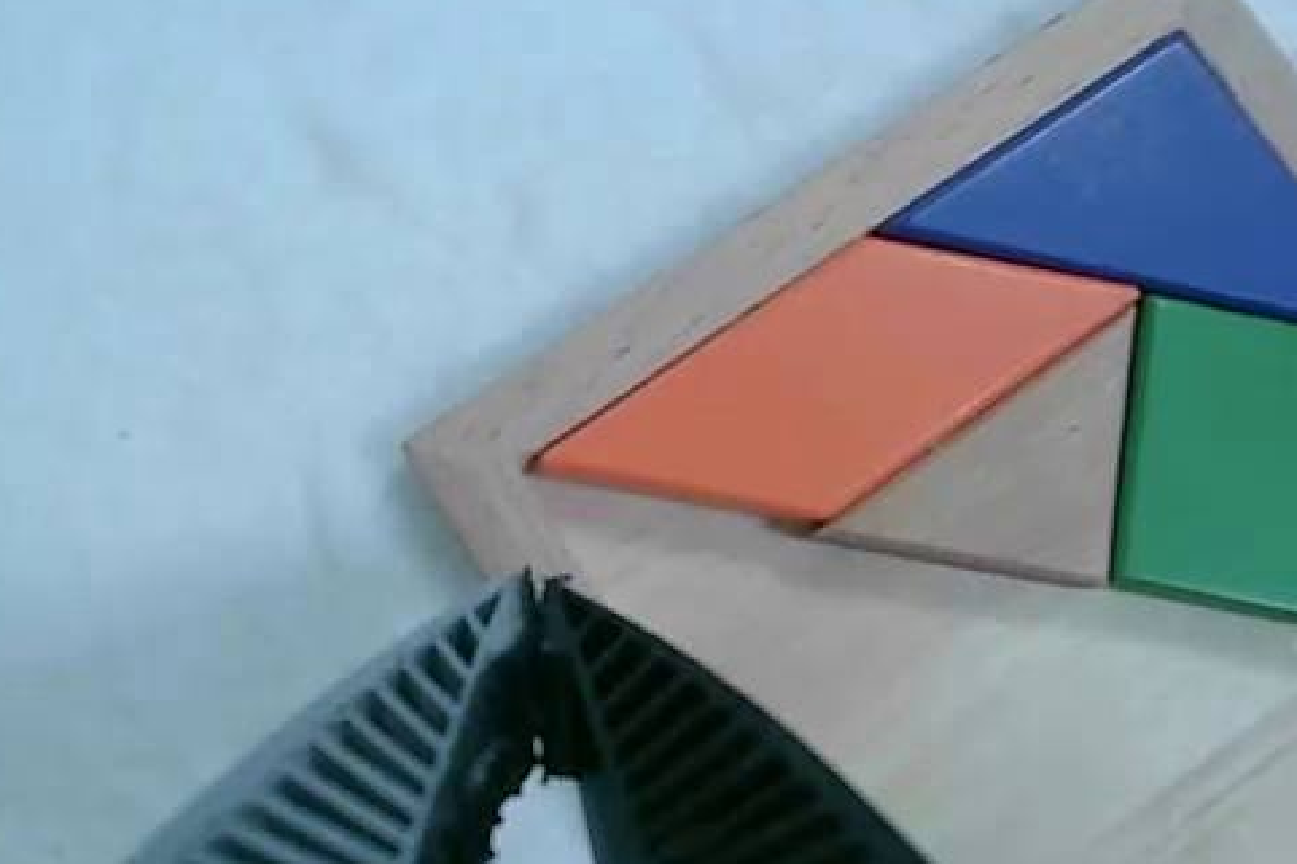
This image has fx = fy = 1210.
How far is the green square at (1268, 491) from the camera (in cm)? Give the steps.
Physical span ≈ 3.4 cm
Edge pixels: (1255, 609), (1287, 323)
Span in the image = √((1287 - 1255)² + (609 - 323)²) = 288 px
Depth = focal length · physical span / span in the image = 1210 · 3.4 / 288 = 14.3 cm
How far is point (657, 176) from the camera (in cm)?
15.6
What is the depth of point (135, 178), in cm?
15.1
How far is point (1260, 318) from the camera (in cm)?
14.6
